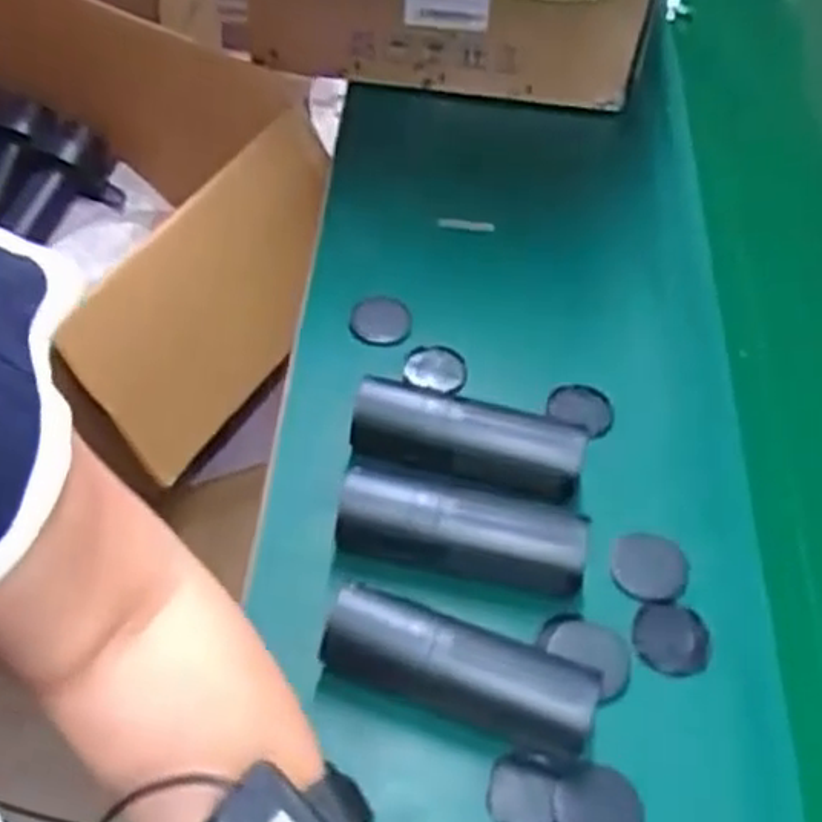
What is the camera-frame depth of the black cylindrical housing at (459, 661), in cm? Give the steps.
Opposite edges: (327, 617), (593, 726)
Physical size across the view ≈ 17.4 cm
Apparent size = √((593 - 327)² + (726 - 617)²) = 287 px
Focal length ≈ 1020 px
Distance = focal length × physical size / apparent size = 1020 × 17.4 / 287 = 61.8 cm
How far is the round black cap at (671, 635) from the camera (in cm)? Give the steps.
Opposite edges: (631, 639), (710, 639)
Physical size across the view ≈ 5.0 cm
Apparent size = 710 - 631 = 79 px
Distance = focal length × physical size / apparent size = 1020 × 5.0 / 79 = 64.6 cm
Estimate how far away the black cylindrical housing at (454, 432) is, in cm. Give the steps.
Opposite edges: (353, 414), (582, 467)
Physical size across the view ≈ 16.9 cm
Apparent size = √((582 - 353)² + (467 - 414)²) = 235 px
Distance = focal length × physical size / apparent size = 1020 × 16.9 / 235 = 73.4 cm
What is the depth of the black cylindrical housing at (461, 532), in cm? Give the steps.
Opposite edges: (337, 506), (585, 562)
Physical size across the view ≈ 17.0 cm
Apparent size = √((585 - 337)² + (562 - 506)²) = 254 px
Distance = focal length × physical size / apparent size = 1020 × 17.0 / 254 = 68.3 cm
